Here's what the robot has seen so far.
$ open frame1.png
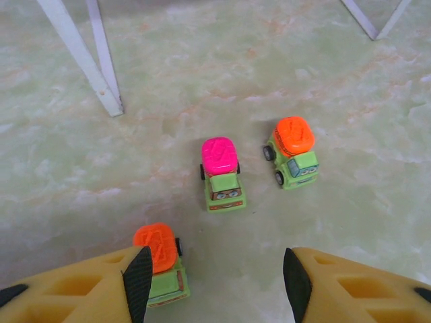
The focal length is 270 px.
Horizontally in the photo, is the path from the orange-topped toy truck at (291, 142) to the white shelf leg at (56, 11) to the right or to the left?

left

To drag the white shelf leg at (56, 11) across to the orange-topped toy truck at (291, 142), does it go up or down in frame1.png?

down

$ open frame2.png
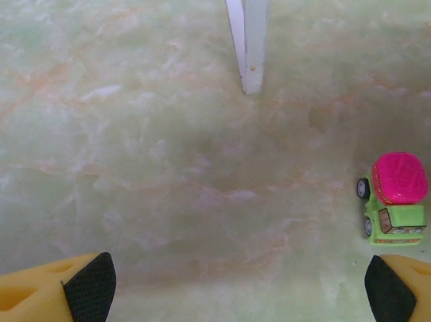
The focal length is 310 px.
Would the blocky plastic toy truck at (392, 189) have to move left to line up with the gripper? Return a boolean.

True

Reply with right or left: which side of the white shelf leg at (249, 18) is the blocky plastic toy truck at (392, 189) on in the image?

right

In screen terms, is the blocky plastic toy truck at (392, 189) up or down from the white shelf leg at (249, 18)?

down

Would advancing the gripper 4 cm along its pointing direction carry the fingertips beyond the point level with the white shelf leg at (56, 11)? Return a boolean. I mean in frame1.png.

False

